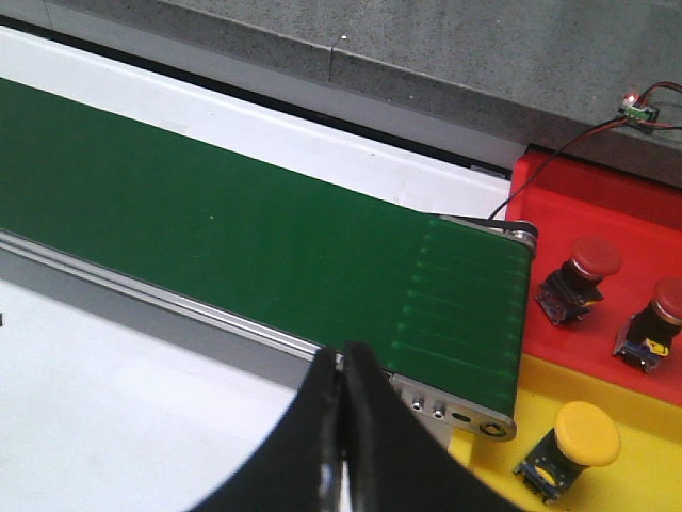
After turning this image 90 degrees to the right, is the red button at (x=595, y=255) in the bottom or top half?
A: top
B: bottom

B

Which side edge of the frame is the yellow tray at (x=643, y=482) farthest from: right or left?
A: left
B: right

A

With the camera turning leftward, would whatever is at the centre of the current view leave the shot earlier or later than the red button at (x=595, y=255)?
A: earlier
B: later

B

